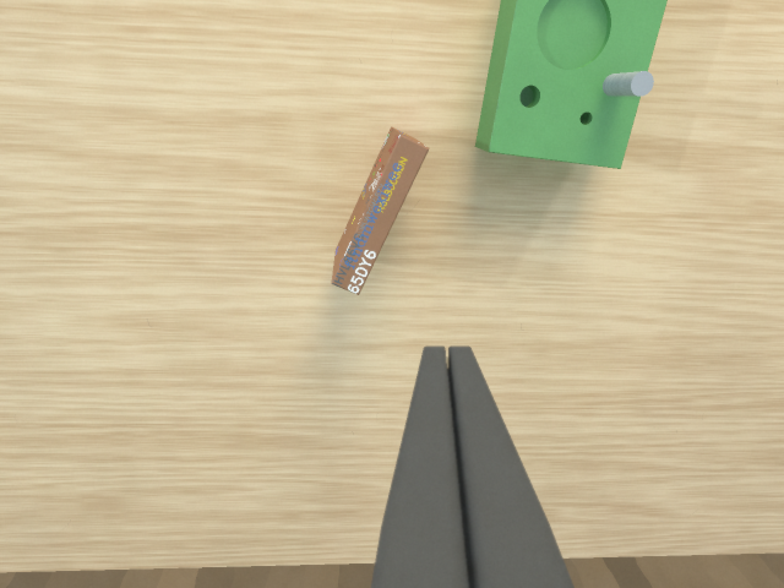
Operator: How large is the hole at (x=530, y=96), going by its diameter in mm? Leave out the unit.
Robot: 10
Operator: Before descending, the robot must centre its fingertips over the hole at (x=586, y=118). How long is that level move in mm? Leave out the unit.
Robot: 108
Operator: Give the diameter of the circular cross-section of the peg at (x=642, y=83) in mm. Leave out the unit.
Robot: 10
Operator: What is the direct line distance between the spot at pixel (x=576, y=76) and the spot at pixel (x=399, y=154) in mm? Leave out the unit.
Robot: 99
